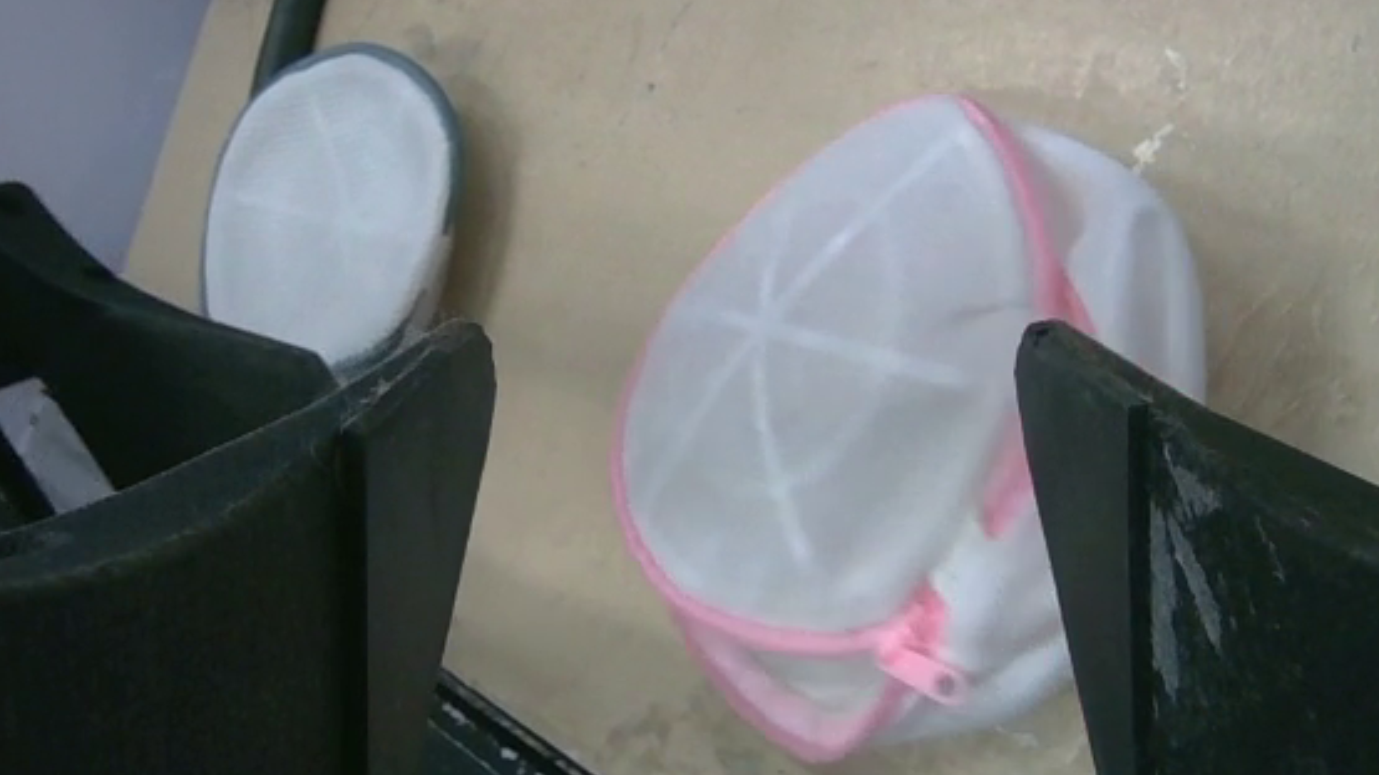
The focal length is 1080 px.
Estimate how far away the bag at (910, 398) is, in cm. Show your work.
Actual span ~ 17.7 cm
Edges: (755, 724), (1040, 128)
Span in pixels = sqrt((1040 - 755)**2 + (724 - 128)**2) = 661 px
Distance from the camera = focal length * actual span / span in pixels = 1080 * 17.7 / 661 = 28.9 cm
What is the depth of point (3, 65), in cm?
68.7
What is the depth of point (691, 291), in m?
0.326
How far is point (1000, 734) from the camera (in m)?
0.283
